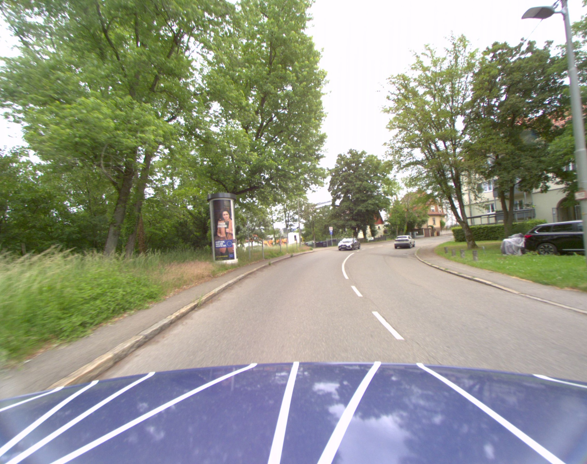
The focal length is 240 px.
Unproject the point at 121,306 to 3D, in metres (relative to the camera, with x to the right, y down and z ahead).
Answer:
(-3.75, 1.63, 5.25)

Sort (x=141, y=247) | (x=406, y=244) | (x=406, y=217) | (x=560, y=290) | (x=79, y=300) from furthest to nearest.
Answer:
1. (x=406, y=217)
2. (x=406, y=244)
3. (x=141, y=247)
4. (x=560, y=290)
5. (x=79, y=300)

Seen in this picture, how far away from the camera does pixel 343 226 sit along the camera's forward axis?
46007mm

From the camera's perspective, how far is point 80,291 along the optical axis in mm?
4695

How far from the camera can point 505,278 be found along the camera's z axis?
8.46 m

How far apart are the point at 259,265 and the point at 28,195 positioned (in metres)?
15.3

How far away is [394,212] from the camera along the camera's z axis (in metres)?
59.6

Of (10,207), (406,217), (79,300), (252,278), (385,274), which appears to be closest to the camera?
(79,300)

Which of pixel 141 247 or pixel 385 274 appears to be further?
pixel 141 247

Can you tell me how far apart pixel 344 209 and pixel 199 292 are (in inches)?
1396

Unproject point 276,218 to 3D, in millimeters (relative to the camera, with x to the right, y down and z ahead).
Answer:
(-4068, -3183, 58862)

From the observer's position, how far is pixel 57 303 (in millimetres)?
3954

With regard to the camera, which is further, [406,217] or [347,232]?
[406,217]

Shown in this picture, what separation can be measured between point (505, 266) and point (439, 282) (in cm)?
399

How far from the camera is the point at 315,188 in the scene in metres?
16.0

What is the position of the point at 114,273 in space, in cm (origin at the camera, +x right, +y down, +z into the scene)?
(-422, 98, 570)

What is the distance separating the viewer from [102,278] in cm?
566

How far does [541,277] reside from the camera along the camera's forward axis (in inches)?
290

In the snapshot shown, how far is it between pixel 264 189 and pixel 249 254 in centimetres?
481

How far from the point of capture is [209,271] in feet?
31.9

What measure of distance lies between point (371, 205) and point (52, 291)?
38547 mm

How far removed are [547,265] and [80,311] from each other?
1497cm

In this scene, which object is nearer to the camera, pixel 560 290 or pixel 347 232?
pixel 560 290
